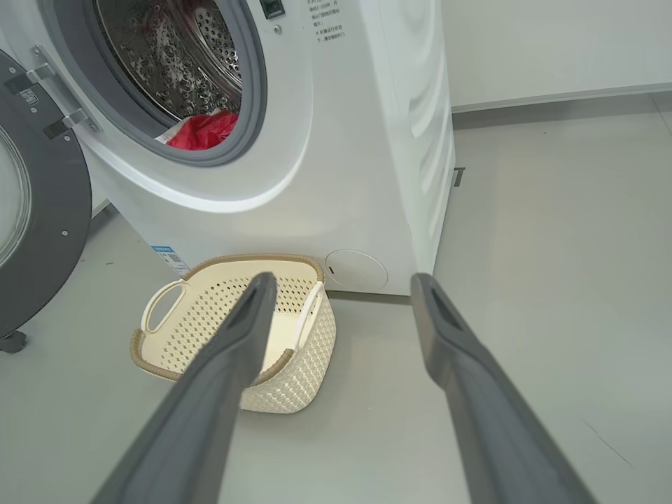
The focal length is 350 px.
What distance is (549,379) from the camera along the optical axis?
1.538ft

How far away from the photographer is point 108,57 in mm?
537

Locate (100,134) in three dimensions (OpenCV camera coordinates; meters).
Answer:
(-0.400, -0.199, 0.587)

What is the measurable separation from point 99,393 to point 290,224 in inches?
21.35

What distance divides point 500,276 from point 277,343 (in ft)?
1.391

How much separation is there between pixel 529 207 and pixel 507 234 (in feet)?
0.306

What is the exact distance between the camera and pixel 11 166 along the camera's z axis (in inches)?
18.73

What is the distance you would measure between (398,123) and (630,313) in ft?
1.447

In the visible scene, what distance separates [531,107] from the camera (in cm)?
104.4

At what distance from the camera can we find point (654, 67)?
2.545 ft

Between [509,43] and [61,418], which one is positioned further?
[509,43]

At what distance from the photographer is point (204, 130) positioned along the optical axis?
586 mm

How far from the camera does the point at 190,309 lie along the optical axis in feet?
2.056

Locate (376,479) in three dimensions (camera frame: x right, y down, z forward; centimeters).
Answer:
(5.2, 29.7, 43.1)

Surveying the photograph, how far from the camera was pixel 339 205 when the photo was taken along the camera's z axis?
20.12 inches

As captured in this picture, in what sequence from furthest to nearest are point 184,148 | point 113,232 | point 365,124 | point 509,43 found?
point 113,232, point 509,43, point 184,148, point 365,124

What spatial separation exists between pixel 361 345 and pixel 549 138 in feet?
2.401

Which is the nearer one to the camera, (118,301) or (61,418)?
(61,418)

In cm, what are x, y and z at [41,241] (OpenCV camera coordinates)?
(-44.9, -1.6, 51.1)

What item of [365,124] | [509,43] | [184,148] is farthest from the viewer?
[509,43]

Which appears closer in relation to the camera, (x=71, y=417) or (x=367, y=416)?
(x=367, y=416)

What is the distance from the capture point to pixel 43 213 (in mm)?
509

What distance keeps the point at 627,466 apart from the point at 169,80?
0.853m
